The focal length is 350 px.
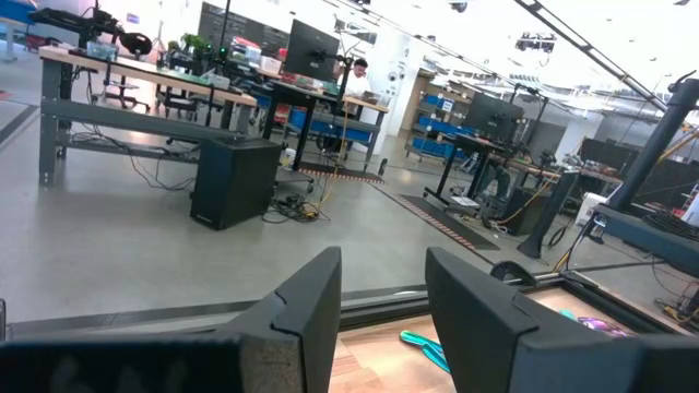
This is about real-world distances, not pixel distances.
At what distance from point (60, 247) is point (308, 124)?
229.2 cm

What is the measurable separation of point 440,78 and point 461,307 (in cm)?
594.7

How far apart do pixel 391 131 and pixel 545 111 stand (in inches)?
89.11

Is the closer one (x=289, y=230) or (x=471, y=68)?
(x=289, y=230)

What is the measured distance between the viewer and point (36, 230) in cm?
182.4

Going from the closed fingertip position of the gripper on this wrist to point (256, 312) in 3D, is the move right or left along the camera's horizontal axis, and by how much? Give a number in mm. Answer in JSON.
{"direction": "left", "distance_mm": 28}

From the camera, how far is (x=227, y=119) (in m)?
2.847

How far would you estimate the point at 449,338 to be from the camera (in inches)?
3.41

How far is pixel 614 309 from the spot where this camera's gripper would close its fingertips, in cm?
75.5

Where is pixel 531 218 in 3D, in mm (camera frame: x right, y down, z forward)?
(1965, 209, 3871)

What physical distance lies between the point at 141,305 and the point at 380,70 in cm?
487.2

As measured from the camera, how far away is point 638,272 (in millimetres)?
3695

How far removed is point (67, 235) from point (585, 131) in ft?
18.924

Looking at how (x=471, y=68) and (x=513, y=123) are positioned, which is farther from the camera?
(x=471, y=68)

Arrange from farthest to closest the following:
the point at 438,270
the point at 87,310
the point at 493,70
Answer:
1. the point at 493,70
2. the point at 87,310
3. the point at 438,270

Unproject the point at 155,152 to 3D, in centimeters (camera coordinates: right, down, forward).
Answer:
(-140.9, -34.1, 251.4)

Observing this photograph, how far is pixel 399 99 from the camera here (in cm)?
568.2

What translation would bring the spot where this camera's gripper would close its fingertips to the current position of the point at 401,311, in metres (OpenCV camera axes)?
(0.053, 0.126, 0.348)

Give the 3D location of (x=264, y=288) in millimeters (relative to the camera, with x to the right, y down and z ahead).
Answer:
(-471, 478, 1899)

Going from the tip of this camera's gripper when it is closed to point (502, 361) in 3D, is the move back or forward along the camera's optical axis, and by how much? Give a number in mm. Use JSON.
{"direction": "back", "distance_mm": 47}

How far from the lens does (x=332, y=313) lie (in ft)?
0.281

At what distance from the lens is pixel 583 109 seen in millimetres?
4876

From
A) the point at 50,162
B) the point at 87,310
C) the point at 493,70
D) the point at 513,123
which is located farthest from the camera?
the point at 493,70

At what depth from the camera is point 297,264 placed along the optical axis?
222.3cm

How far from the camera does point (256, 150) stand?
2.321 m

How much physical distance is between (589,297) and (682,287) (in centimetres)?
417.3
